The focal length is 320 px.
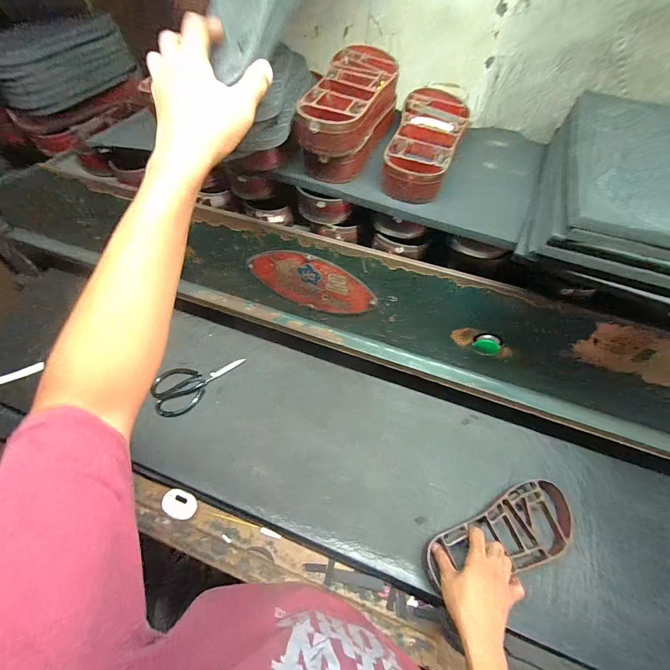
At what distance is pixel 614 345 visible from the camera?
1.431 ft

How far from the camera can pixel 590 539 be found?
525 mm

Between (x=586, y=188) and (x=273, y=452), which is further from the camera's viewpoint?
(x=273, y=452)

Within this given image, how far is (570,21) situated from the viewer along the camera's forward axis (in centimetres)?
101.4

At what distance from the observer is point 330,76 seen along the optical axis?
0.431 metres

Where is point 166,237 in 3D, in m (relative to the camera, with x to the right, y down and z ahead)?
(-0.159, -0.092, 0.300)

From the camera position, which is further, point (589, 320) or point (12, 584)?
point (589, 320)

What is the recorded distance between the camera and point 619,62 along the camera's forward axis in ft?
3.419

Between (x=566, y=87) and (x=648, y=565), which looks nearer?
(x=648, y=565)

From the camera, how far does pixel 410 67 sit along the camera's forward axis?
49.84 inches

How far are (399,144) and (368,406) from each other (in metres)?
0.466

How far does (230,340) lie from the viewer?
72.6cm

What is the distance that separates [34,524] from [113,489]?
4.8cm

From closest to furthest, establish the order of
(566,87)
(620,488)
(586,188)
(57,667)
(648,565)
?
(57,667), (586,188), (648,565), (620,488), (566,87)

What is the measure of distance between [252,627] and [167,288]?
0.397 m

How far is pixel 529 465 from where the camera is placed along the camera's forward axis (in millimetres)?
592

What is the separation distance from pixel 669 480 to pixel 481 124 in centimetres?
138.1

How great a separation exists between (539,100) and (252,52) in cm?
140.7

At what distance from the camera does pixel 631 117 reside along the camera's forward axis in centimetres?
39.3

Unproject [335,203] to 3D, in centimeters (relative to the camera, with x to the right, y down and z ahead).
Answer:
(0.1, -18.0, 43.8)

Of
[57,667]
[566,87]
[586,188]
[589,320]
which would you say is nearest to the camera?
[57,667]

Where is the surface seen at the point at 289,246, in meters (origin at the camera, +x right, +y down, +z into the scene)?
(-0.072, -0.141, 0.505)

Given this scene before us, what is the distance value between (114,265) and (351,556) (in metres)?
0.521
